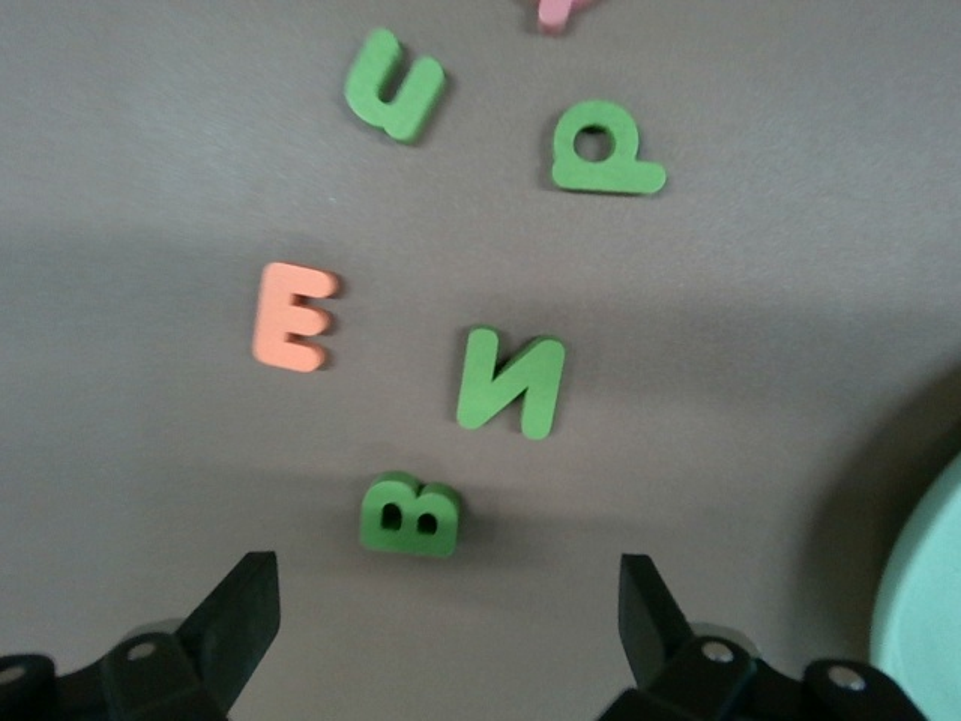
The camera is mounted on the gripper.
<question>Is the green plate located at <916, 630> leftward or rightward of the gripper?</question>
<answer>right</answer>
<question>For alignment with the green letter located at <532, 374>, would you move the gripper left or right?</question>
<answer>right</answer>
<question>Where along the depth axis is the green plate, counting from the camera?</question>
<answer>approx. 19.1 cm</answer>
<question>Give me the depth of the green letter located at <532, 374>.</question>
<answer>approx. 17.8 cm</answer>
